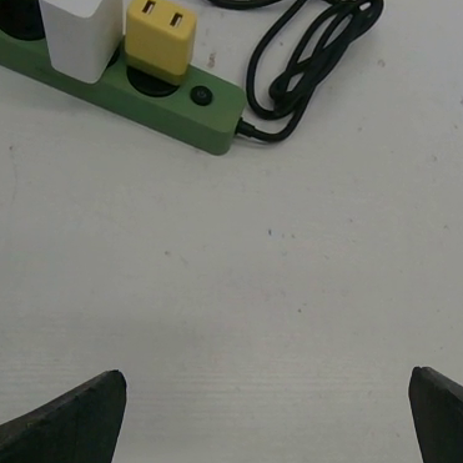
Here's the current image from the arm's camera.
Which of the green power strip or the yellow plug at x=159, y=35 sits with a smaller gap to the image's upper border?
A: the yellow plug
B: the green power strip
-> A
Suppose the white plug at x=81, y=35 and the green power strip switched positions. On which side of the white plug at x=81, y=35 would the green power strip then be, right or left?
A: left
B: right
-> A
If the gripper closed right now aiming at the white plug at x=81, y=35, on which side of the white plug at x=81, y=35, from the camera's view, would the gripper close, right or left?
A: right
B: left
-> A
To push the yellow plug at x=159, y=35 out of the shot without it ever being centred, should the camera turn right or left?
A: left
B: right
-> B
